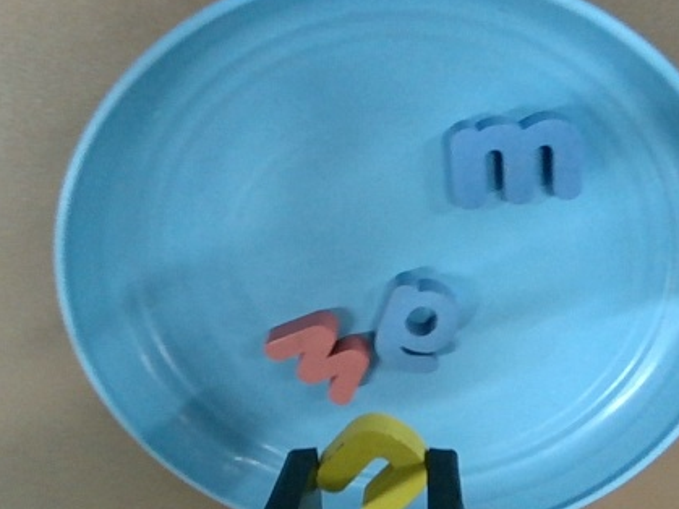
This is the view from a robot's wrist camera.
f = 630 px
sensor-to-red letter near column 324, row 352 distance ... 21 centimetres
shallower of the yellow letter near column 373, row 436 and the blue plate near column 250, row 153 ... the yellow letter
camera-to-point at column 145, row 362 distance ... 21 centimetres
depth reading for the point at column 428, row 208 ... 19 centimetres
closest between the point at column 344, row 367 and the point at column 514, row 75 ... the point at column 514, row 75
